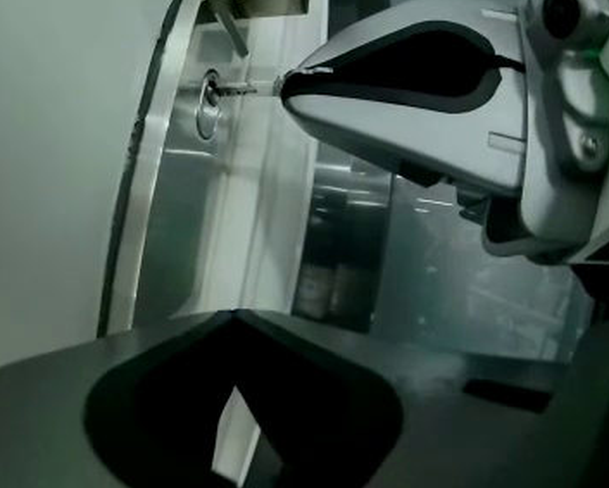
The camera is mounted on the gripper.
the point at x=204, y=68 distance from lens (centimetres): 10.0
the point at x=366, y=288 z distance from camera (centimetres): 57.4
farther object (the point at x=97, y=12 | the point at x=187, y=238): point at x=187, y=238
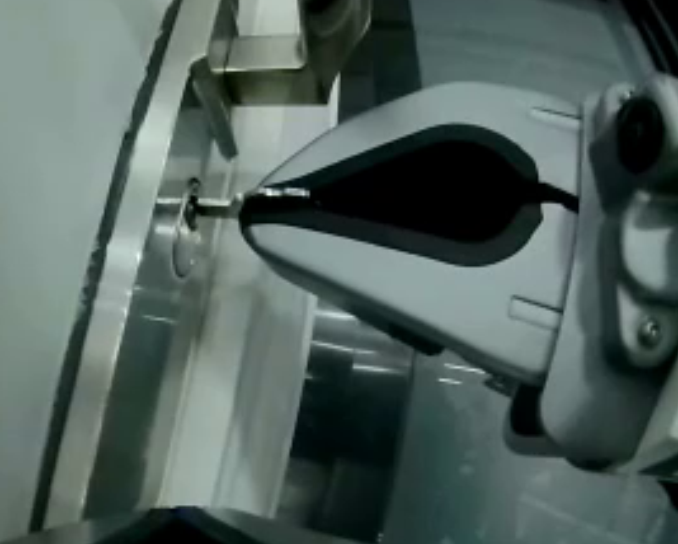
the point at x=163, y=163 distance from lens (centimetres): 10.8
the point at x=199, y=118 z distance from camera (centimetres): 13.8
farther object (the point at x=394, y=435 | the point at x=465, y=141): point at x=394, y=435
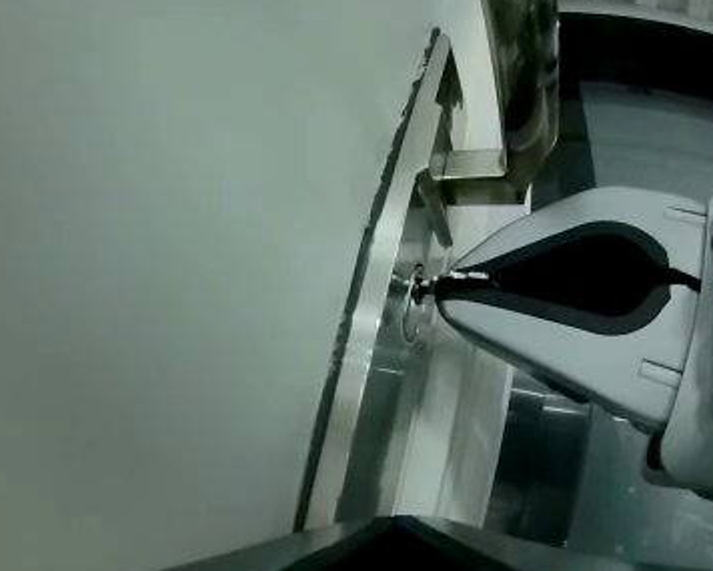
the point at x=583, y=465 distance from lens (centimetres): 36.9
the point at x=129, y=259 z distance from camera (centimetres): 5.3
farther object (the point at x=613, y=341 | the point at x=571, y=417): point at x=571, y=417
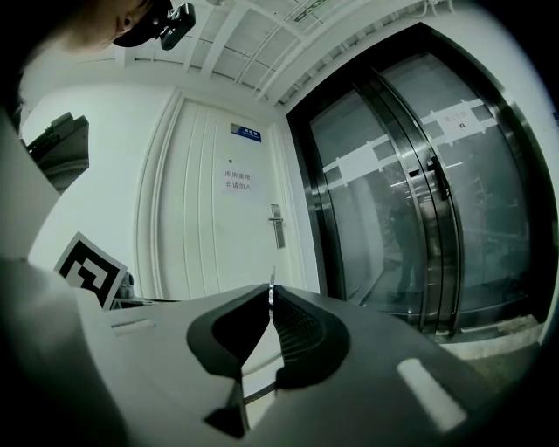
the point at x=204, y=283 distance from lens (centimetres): 59.7
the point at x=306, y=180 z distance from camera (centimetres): 121.6
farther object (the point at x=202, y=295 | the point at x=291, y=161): point at x=291, y=161
